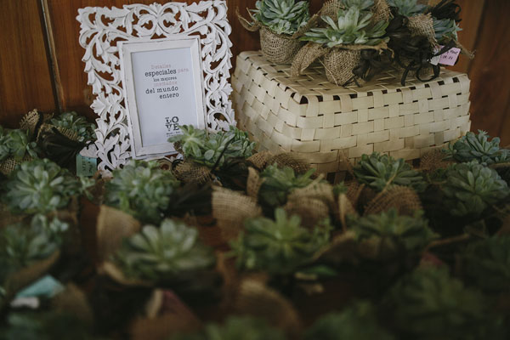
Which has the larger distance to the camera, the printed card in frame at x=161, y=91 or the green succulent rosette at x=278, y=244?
printed card in frame
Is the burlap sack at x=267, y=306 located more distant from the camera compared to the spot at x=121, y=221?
no
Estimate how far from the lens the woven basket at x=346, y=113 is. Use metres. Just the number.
0.776
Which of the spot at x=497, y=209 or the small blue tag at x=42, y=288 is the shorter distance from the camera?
small blue tag at x=42, y=288
